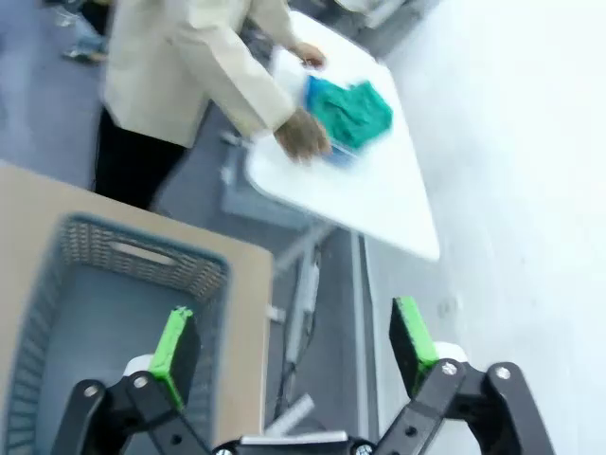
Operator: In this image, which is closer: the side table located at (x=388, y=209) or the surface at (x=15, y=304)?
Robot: the surface at (x=15, y=304)
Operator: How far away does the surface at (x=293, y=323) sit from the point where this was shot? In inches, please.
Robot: about 69.1 in
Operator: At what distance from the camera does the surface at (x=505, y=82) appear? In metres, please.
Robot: about 1.352 m
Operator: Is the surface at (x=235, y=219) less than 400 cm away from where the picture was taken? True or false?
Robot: true
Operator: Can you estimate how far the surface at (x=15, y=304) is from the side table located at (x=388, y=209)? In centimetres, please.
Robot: about 75.1 cm
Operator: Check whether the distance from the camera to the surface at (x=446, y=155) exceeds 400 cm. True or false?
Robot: false
